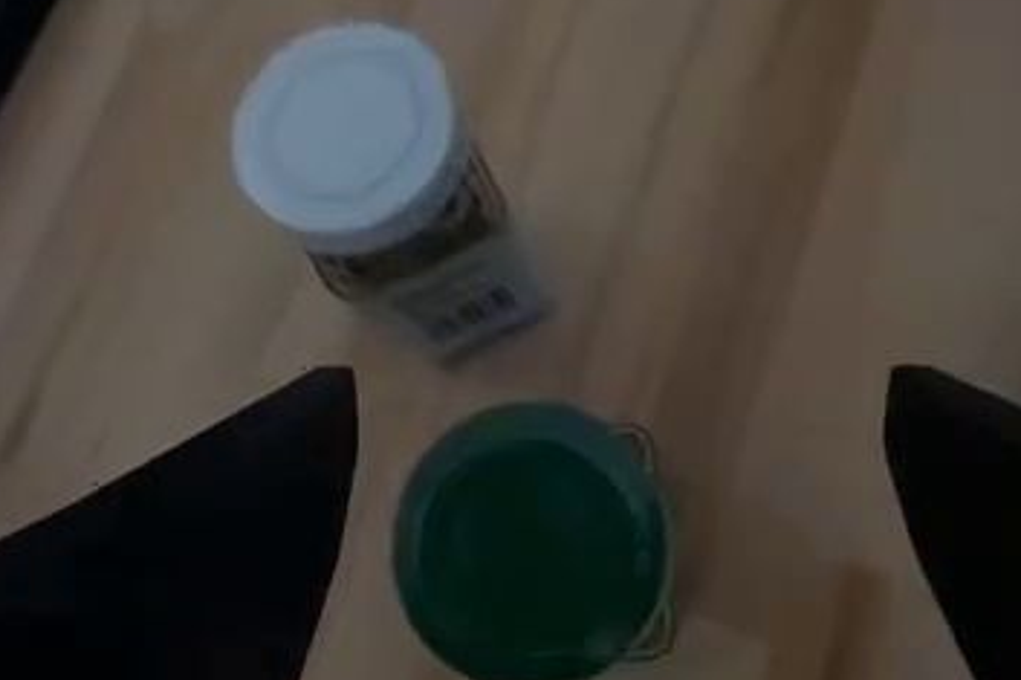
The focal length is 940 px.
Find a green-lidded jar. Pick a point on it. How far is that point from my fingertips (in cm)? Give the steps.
Where the fingertips would meet: at (631, 416), depth ~ 11.0 cm
Green-lidded jar: at (533, 539), depth ~ 14.6 cm
Ahead = object depth - fingertip depth = 14.6 - 11.0 = 3.6 cm
Right of the fingertips ~ -1.2 cm
Down from the fingertips ~ 2.6 cm
Straight-line distance = sqrt(ahead**2 + right**2 + down**2) = sqrt(3.6**2 + (-1.2)**2 + 2.6**2) = 4.6 cm
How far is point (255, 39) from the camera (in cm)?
31.7
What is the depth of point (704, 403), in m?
0.255
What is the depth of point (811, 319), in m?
0.258
